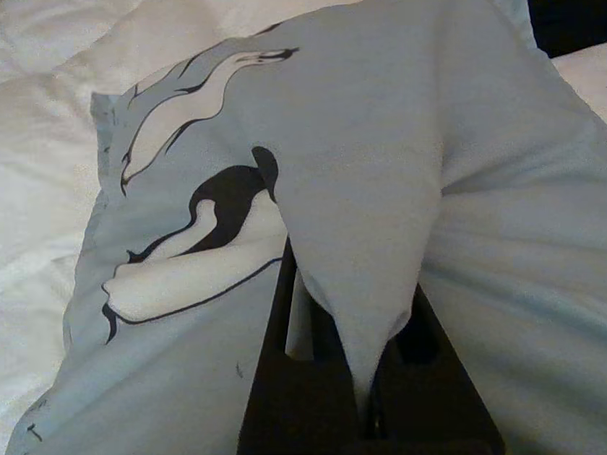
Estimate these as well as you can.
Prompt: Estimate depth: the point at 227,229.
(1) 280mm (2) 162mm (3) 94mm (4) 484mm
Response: (2)

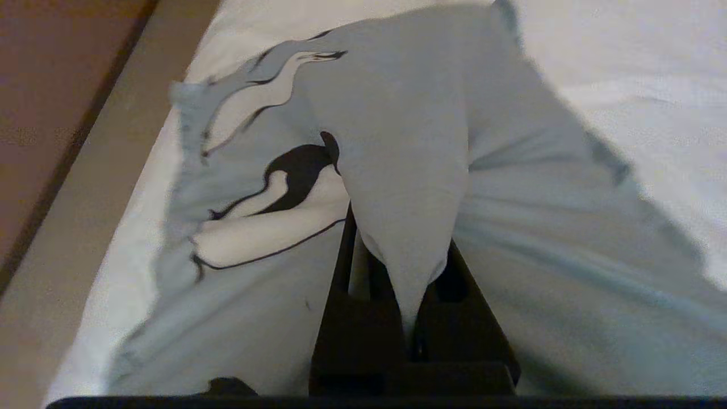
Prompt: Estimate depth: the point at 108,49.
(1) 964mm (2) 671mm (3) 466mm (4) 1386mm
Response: (4)

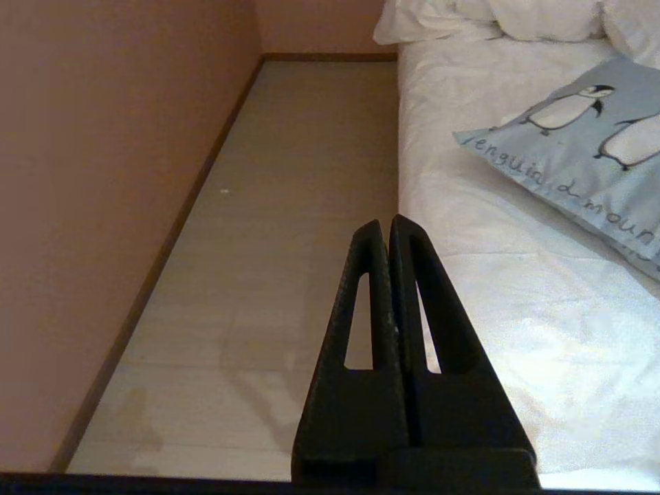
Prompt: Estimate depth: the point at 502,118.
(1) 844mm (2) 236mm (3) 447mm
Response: (1)

